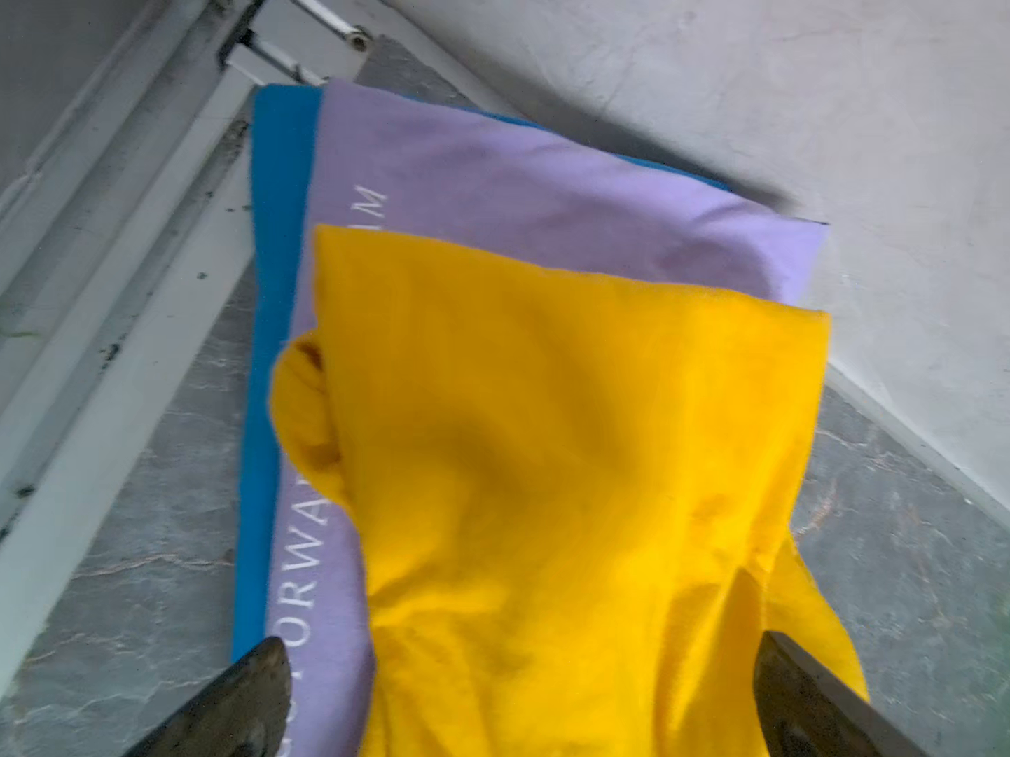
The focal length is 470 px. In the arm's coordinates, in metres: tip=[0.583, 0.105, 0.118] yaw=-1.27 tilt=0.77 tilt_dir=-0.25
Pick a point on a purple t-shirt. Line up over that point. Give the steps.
Purple t-shirt: pixel (507, 174)
Where the gripper would land: (481, 634)
Error right in the image ~ 0.014 m
Error up in the image ~ 0.130 m
Image right, in the arm's axes = (cos(yaw), sin(yaw)) = (cos(-1.27), sin(-1.27)) = (0.296, -0.955)
Image up, in the arm's axes = (-sin(yaw), cos(yaw)) = (0.955, 0.296)
Move = error right * image right + error up * image up = 0.014 * (0.296, -0.955) + 0.130 * (0.955, 0.296) = (0.128, 0.025) m
Goal = tip + move = (0.583, 0.105) + (0.128, 0.025) = (0.711, 0.130) m
Distance to move = sqrt(0.128**2 + 0.025**2) = 0.130 m
Already lined up (within 0.02 m)? 0.130 >= 0.02, so no
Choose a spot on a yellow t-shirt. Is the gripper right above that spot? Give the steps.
Yellow t-shirt: pixel (566, 472)
Where the gripper would land: (481, 634)
Error right in the image ~ 0.020 m
Error up in the image ~ 0.038 m
Image right, in the arm's axes = (cos(yaw), sin(yaw)) = (cos(-1.27), sin(-1.27)) = (0.296, -0.955)
Image up, in the arm's axes = (-sin(yaw), cos(yaw)) = (0.955, 0.296)
Move = error right * image right + error up * image up = 0.020 * (0.296, -0.955) + 0.038 * (0.955, 0.296) = (0.042, -0.008) m
Goal = tip + move = (0.583, 0.105) + (0.042, -0.008) = (0.625, 0.097) m
Distance to move = sqrt(0.042**2 + (-0.008)**2) = 0.043 m
Lined up (within 0.02 m)? 0.043 >= 0.02, so no
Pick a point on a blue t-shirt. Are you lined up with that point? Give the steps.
Blue t-shirt: pixel (279, 289)
Where the gripper would land: (481, 634)
Error right in the image ~ -0.051 m
Error up in the image ~ 0.088 m
Image right, in the arm's axes = (cos(yaw), sin(yaw)) = (cos(-1.27), sin(-1.27)) = (0.296, -0.955)
Image up, in the arm's axes = (-sin(yaw), cos(yaw)) = (0.955, 0.296)
Move = error right * image right + error up * image up = -0.051 * (0.296, -0.955) + 0.088 * (0.955, 0.296) = (0.069, 0.075) m
Goal = tip + move = (0.583, 0.105) + (0.069, 0.075) = (0.652, 0.180) m
Distance to move = sqrt(0.069**2 + 0.075**2) = 0.102 m
Lined up (within 0.02 m)? 0.102 >= 0.02, so no
